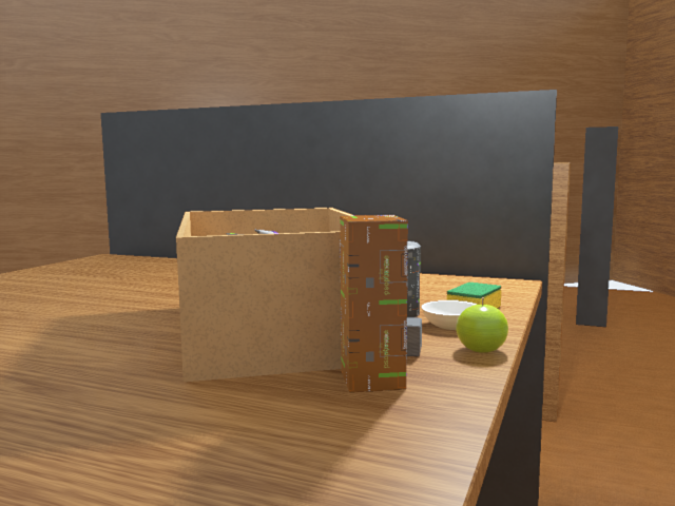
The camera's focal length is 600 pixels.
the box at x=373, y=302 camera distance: 64.8 cm
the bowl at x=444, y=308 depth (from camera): 96.1 cm
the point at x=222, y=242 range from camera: 68.4 cm
